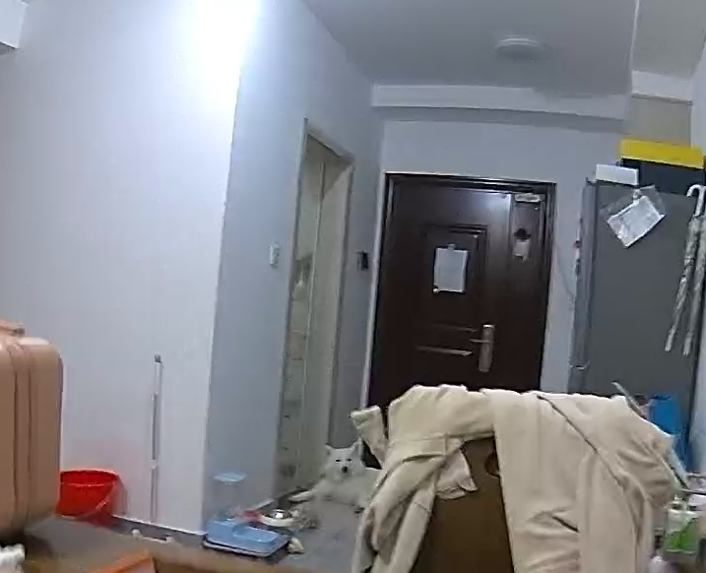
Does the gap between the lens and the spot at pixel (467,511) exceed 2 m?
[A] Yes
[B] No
B
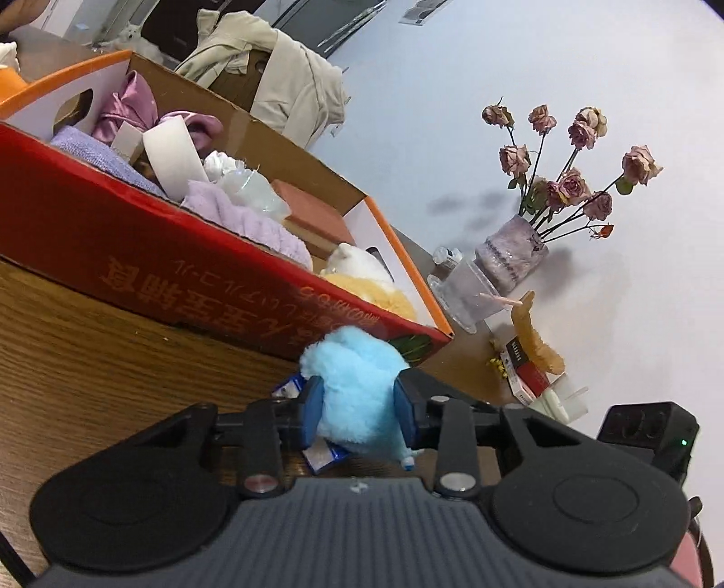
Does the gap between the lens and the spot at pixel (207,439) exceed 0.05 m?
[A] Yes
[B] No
A
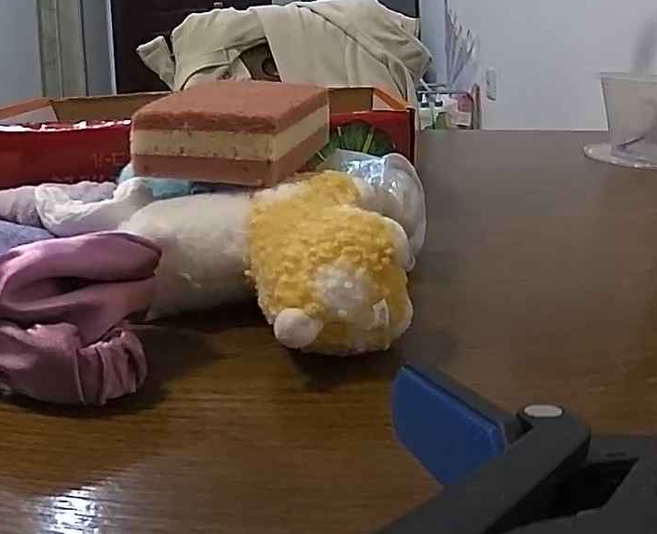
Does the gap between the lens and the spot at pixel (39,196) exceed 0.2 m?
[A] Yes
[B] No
A
